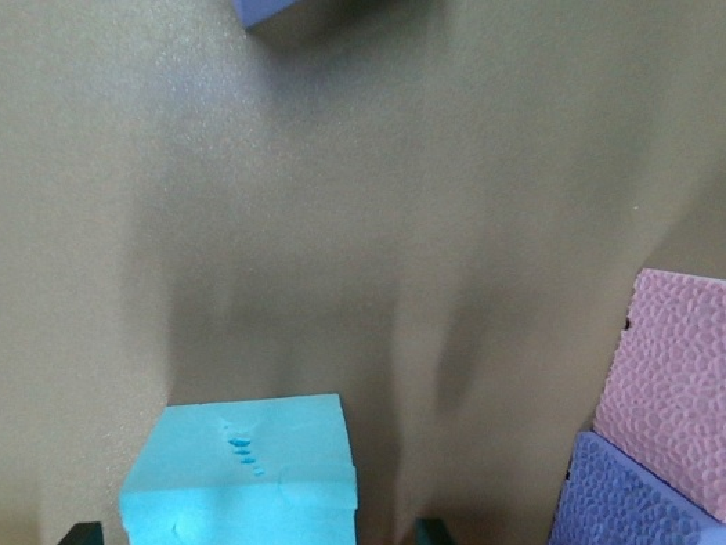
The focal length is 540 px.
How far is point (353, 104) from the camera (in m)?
0.165
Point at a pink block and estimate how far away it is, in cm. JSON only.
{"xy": [675, 368], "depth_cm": 15.8}
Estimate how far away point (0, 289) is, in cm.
17.8
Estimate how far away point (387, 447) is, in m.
0.194
